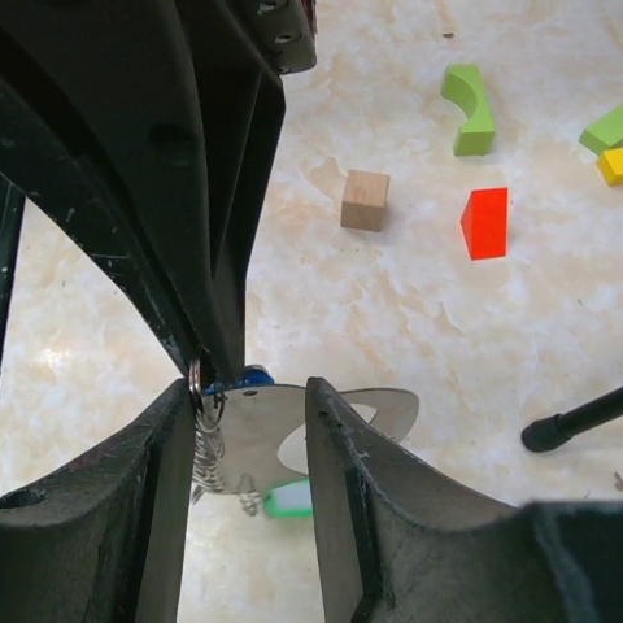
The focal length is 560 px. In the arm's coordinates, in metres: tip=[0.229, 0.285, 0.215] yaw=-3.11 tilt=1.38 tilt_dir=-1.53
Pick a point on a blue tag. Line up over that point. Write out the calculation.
Blue tag: at (245, 380)
Going straight down, the gripper lands at: (256, 429)
Gap right in the picture ≈ -0.002 m
Gap up in the picture ≈ 0.006 m
Picture right, in the arm's axes = (cos(yaw), sin(yaw)) = (cos(-3.11), sin(-3.11)) = (-1.000, -0.032)
Picture up, in the arm's axes = (-sin(yaw), cos(yaw)) = (0.032, -1.000)
Move = gap right · picture right + gap up · picture up = -0.002 · (-1.000, -0.032) + 0.006 · (0.032, -1.000) = (0.002, -0.006) m
Target = tip + move = (0.229, 0.285) + (0.002, -0.006) = (0.231, 0.279) m
Length of the move = √(0.002² + (-0.006)²) = 0.006 m
Lined up before moving (within 0.02 m)? 0.006 < 0.02, so yes
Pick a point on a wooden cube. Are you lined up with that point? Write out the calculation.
Wooden cube: at (365, 200)
Going straight down, the gripper lands at: (256, 429)
Gap right in the picture ≈ 0.068 m
Gap up in the picture ≈ 0.207 m
Picture right, in the arm's axes = (cos(yaw), sin(yaw)) = (cos(-3.11), sin(-3.11)) = (-1.000, -0.032)
Picture up, in the arm's axes = (-sin(yaw), cos(yaw)) = (0.032, -1.000)
Move = gap right · picture right + gap up · picture up = 0.068 · (-1.000, -0.032) + 0.207 · (0.032, -1.000) = (-0.061, -0.209) m
Target = tip + move = (0.229, 0.285) + (-0.061, -0.209) = (0.168, 0.076) m
Length of the move = √((-0.061)² + (-0.209)²) = 0.218 m
Lined up (within 0.02 m)? 0.218 ≥ 0.02, so no
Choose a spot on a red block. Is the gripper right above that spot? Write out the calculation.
Red block: at (484, 223)
Going straight down, the gripper lands at: (256, 429)
Gap right in the picture ≈ 0.150 m
Gap up in the picture ≈ 0.191 m
Picture right, in the arm's axes = (cos(yaw), sin(yaw)) = (cos(-3.11), sin(-3.11)) = (-1.000, -0.032)
Picture up, in the arm's axes = (-sin(yaw), cos(yaw)) = (0.032, -1.000)
Move = gap right · picture right + gap up · picture up = 0.150 · (-1.000, -0.032) + 0.191 · (0.032, -1.000) = (-0.144, -0.196) m
Target = tip + move = (0.229, 0.285) + (-0.144, -0.196) = (0.085, 0.089) m
Length of the move = √((-0.144)² + (-0.196)²) = 0.243 m
Lined up (within 0.02 m)? 0.243 ≥ 0.02, so no
